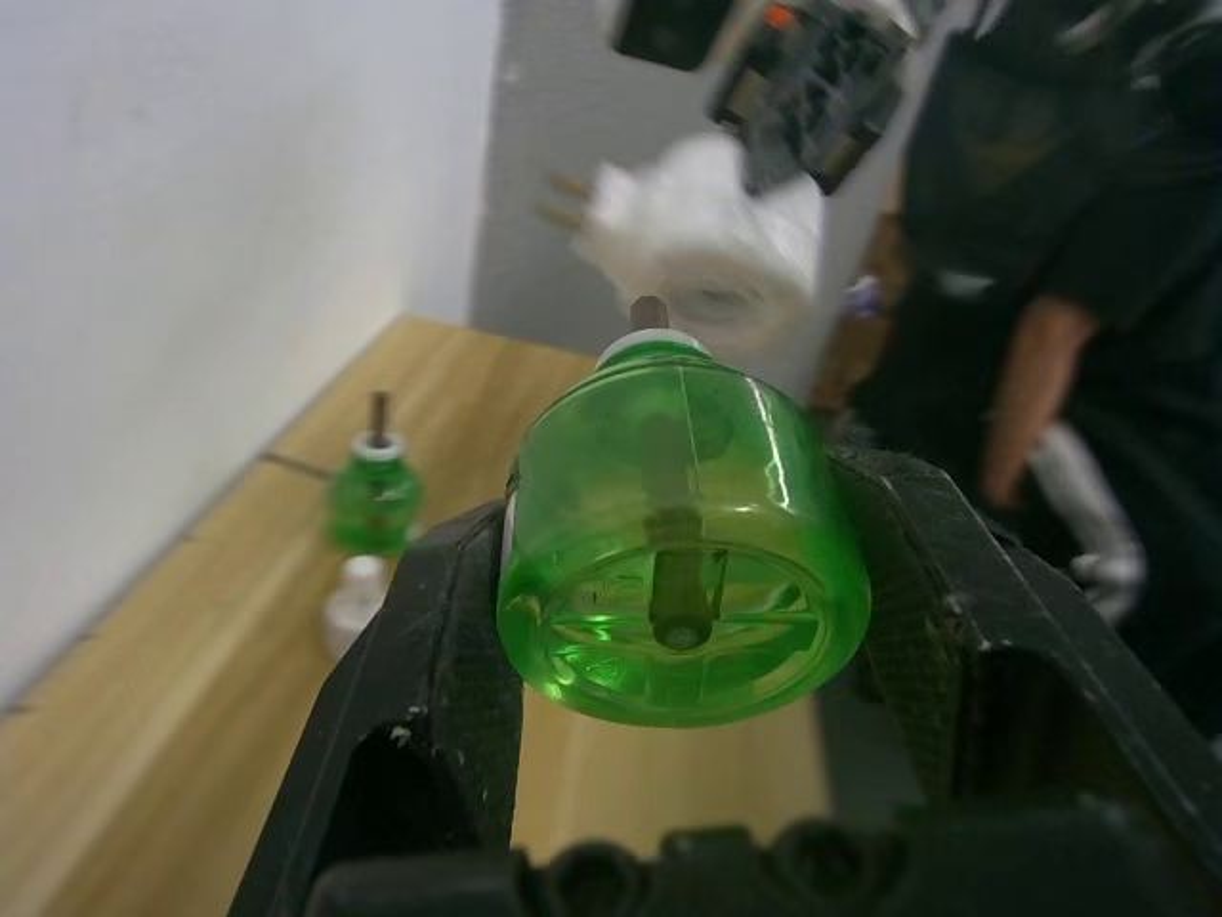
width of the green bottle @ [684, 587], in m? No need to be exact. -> I'd say 0.04 meters.
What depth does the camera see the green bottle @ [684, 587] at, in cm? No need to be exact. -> It's 8 centimeters away.
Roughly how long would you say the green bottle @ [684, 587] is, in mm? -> About 54 millimeters.
